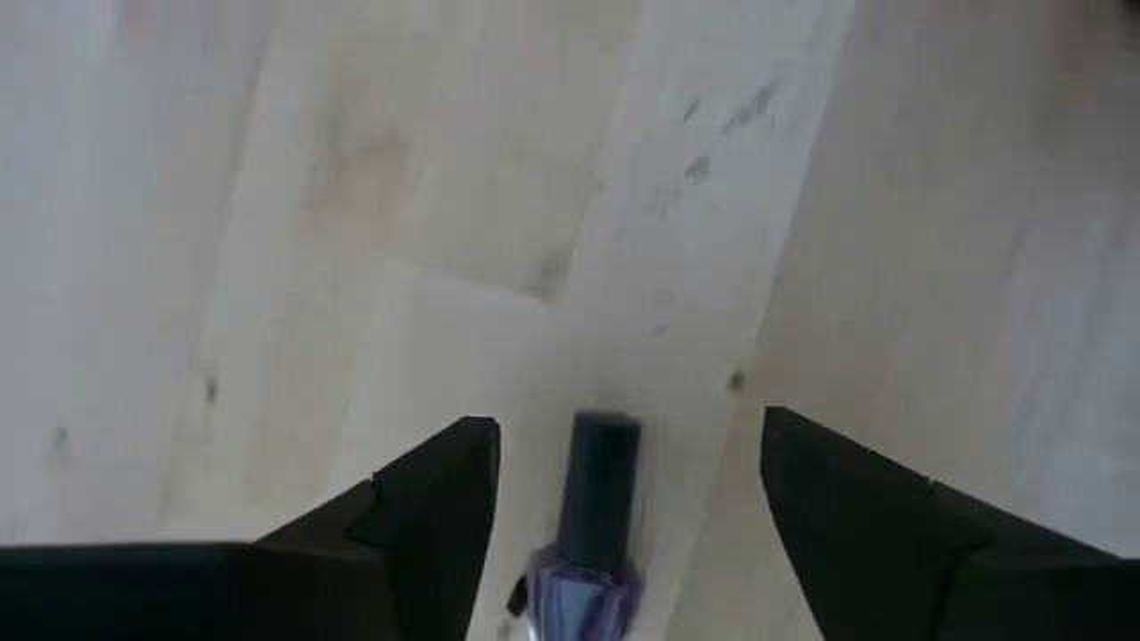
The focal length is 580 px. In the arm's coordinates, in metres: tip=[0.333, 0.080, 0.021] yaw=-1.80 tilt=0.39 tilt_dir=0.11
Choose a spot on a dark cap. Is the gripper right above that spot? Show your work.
Dark cap: pixel (588, 552)
Going straight down, the gripper lands at: (634, 407)
Offset right in the picture: about -0.010 m
Offset up in the picture: about -0.031 m
Picture right, in the arm's axes = (cos(yaw), sin(yaw)) = (cos(-1.80), sin(-1.80)) = (-0.227, -0.974)
Picture up, in the arm's axes = (-sin(yaw), cos(yaw)) = (0.974, -0.227)
Move = offset right * picture right + offset up * picture up = -0.010 * (-0.227, -0.974) + (-0.031) * (0.974, -0.227) = (-0.028, 0.017) m
New position = tip + move = (0.333, 0.080) + (-0.028, 0.017) = (0.305, 0.097) m
Length of the move = sqrt((-0.028)^2 + 0.017^2) = 0.033 m
Lined up (within 0.02 m)? 0.033 >= 0.02, so no
